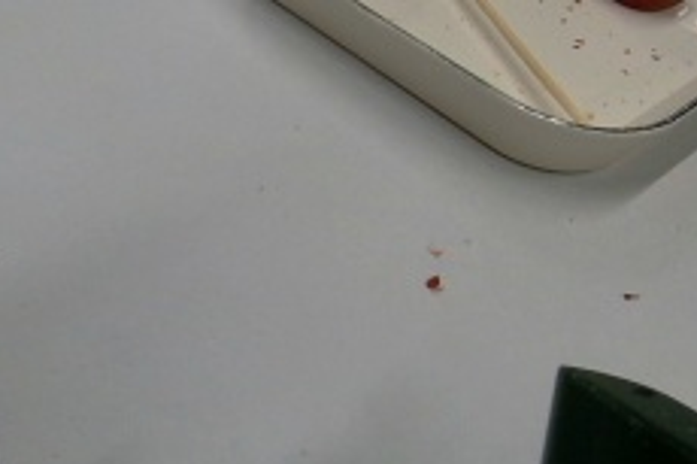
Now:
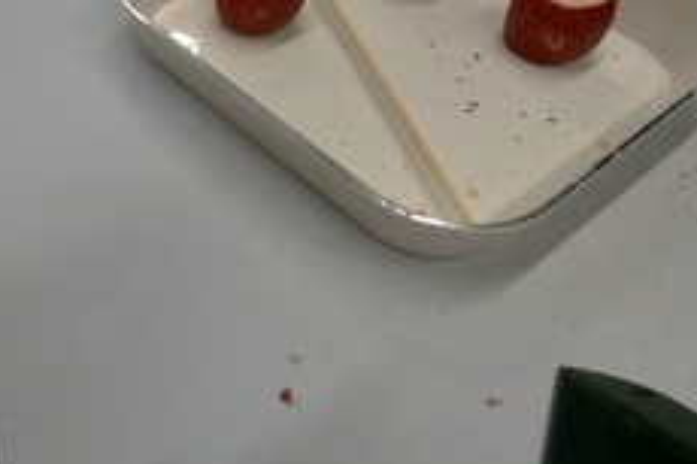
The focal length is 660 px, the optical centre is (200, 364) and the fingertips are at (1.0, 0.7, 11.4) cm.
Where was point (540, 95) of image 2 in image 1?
[642, 36]
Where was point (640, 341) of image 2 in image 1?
out of view
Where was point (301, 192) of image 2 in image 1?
[422, 112]
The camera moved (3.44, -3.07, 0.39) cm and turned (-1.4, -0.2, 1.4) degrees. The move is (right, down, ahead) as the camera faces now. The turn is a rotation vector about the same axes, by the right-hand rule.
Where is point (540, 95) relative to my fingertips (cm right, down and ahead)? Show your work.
Same point in image 1: (642, 36)
Lens distortion: small
With the camera's turn undone = (642, 36) rotated by (1.4, 0.2, -1.4) degrees = (643, 4)
Shift in x = 643 - 540 = 103 px
Pixels from centre = 643 - 200 = 443 px
Depth = (focal length × move right - pixels from centre × move ahead) / shift = (660 × 3.44 - 443 × 0.39) / 103 = (2270.4 - 172.77) / 103 = 2097.63 / 103 = 20.4 cm
Right of the camera = (x - centre x) × depth / focal length = (540 - 200) × 20.4 / 660 = 10.5 cm
Down from the camera = (y - centre y) × depth / focal length = (95 - 364) × 20.4 / 660 = -8.3 cm
From the fingertips = (right, down, depth) - fingertips = (10.5, -8.3, 20.4) - (1.0, 0.7, 11.4) = (9.5, -9.0, 9.0) cm
Would closing now pinch that exact spot? no
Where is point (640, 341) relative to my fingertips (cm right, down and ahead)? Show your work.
Same point in image 1: out of view, so can't triangulate
Estimated depth ≈ 16.0 cm
Right of the camera = (x - centre x) × depth / focal length = (640 - 200) × 16.0 / 660 = 10.7 cm
Down from the camera = (y - centre y) × depth / focal length = (341 - 364) × 16.0 / 660 = -0.6 cm
From the fingertips = (right, down, depth) - fingertips = (10.7, -0.6, 16.0) - (1.0, 0.7, 11.4) = (9.7, -1.3, 4.6) cm
Would closing now pinch that exact spot? no
